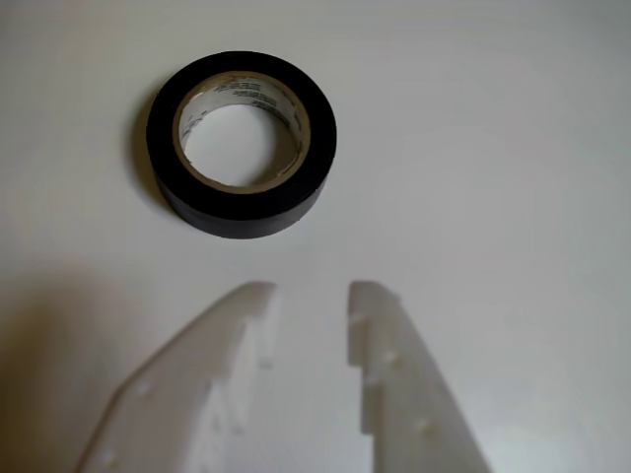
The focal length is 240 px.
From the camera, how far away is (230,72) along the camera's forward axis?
130 millimetres

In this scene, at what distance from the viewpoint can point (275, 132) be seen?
14.5 centimetres

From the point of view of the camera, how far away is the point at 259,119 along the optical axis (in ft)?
0.48

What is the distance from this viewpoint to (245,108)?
14.7 centimetres

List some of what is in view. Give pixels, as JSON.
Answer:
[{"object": "black tape roll", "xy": [243, 142]}]

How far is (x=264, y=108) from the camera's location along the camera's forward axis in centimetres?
14.7

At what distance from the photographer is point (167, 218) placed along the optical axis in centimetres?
12.9
